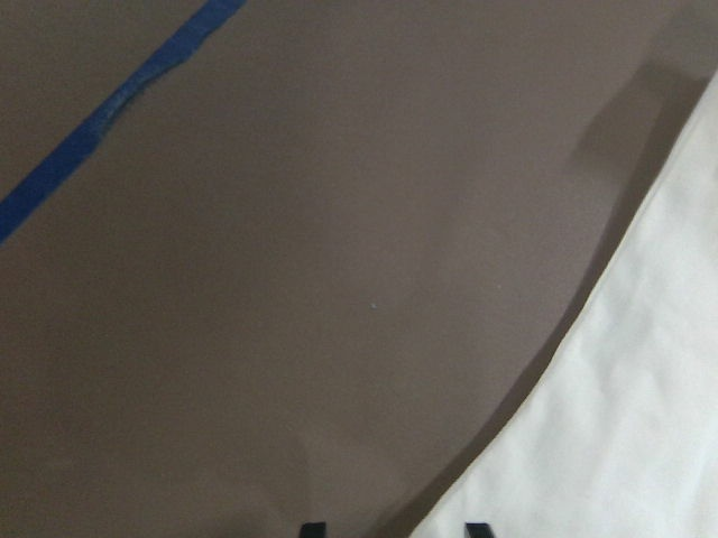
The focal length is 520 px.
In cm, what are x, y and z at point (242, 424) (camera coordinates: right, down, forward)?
(-3.8, 5.0, 17.0)

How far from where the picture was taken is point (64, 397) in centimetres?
16.5

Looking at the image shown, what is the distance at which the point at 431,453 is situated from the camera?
176 mm

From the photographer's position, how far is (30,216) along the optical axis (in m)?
0.171

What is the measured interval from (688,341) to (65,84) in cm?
23.4

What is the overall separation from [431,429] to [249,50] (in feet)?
0.483

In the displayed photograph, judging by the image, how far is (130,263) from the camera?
6.79 inches

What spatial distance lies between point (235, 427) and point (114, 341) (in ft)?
0.157

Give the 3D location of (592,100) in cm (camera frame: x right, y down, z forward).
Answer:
(8.9, -6.6, 19.9)

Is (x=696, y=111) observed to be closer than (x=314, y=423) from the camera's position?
No

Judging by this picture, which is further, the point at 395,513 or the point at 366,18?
the point at 366,18

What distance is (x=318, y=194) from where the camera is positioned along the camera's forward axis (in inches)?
7.18

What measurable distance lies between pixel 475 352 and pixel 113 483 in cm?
12.5

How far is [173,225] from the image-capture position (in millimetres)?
176

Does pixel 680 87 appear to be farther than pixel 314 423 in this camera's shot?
Yes

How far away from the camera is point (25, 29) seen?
178mm

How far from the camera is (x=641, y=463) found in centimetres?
18.0

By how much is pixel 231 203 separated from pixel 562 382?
130 millimetres

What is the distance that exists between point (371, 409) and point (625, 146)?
137mm

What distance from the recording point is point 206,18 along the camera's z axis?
18.6cm

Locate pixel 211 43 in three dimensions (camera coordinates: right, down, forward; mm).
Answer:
(-52, -81, 185)
